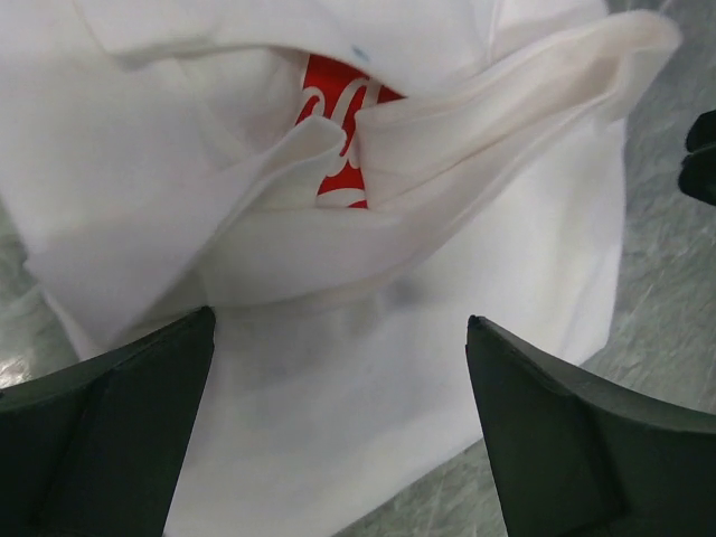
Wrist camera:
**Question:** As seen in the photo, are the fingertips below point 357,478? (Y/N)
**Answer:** N

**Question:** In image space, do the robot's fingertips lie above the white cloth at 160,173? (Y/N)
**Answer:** N

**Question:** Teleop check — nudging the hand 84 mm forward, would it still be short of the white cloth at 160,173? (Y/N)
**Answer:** N

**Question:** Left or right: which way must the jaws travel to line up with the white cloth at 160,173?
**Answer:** left

